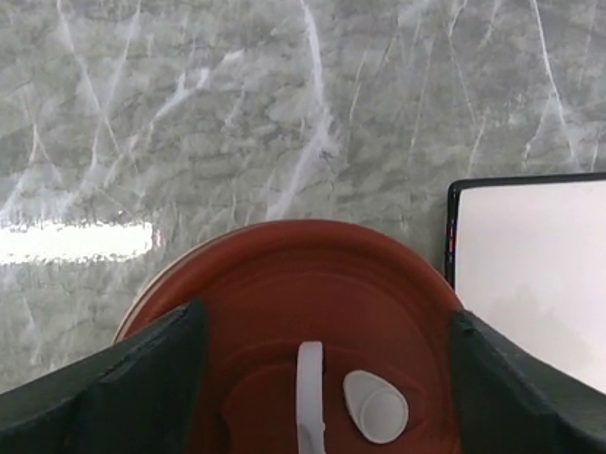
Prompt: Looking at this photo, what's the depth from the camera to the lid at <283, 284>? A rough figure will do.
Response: Approx. 158 mm

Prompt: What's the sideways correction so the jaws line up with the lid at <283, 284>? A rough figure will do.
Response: 12 mm left

